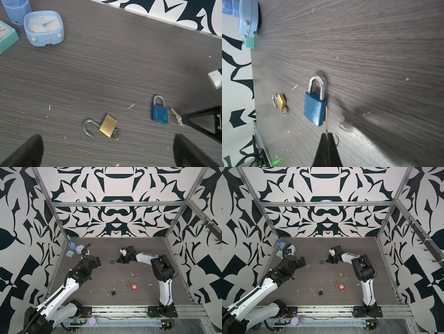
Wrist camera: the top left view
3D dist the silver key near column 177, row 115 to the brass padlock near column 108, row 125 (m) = 0.18
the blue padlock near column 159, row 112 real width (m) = 0.04
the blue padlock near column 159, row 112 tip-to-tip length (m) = 0.07
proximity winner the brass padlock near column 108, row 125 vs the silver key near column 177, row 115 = brass padlock
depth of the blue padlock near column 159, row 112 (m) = 0.32
